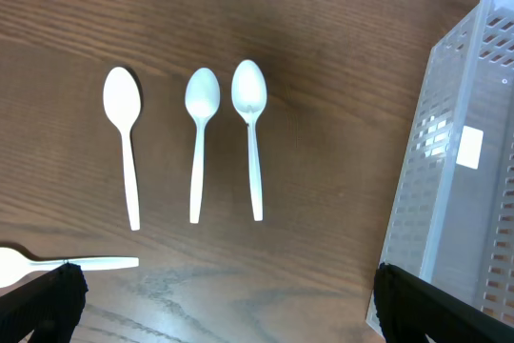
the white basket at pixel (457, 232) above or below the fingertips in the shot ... above
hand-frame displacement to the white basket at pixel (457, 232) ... 9.6 inches right, then 5.0 inches down, then 7.6 inches forward
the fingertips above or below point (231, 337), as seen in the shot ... above
